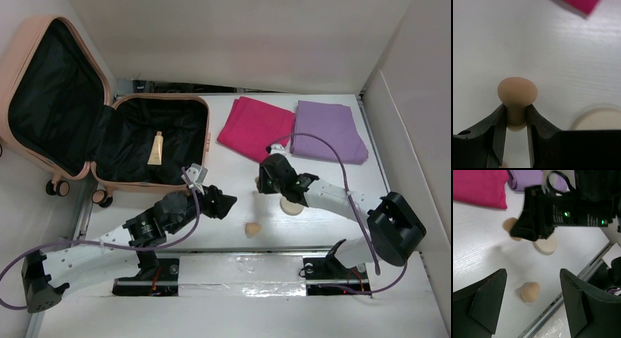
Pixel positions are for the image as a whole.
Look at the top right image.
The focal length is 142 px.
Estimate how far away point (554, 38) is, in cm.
19.1
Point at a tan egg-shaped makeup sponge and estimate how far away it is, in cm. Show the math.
Position in the image: (516, 94)
Edges: (513, 77), (526, 121)
Size in pixels = sqrt((526 - 513)^2 + (121 - 77)^2) = 46 px
Actual size: about 4.7 cm
Distance = focal length * actual size / size in pixels = 142 * 4.7 / 46 = 14.5 cm
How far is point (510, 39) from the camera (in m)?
0.20
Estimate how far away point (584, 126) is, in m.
0.20
